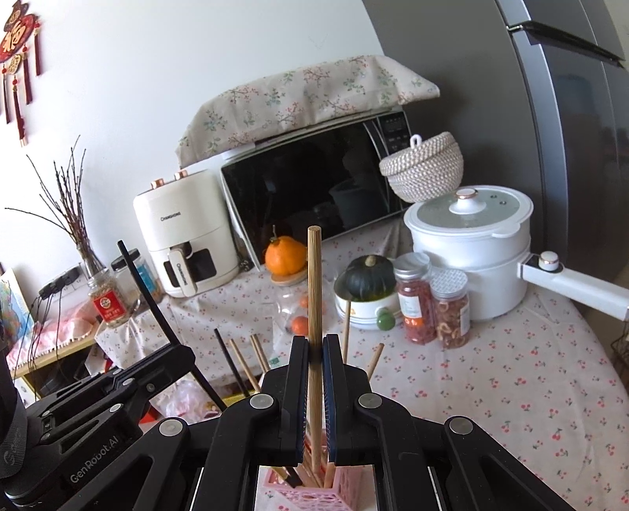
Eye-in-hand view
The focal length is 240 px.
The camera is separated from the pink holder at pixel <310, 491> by 20.2 centimetres.
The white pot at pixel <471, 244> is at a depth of 37.1 centimetres.
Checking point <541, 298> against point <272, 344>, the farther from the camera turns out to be point <272, 344>.
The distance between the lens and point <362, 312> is 49.9 centimetres.
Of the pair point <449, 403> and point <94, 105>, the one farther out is point <94, 105>.
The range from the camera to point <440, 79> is 63.5 centimetres.
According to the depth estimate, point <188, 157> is 48.2 centimetres from the camera.
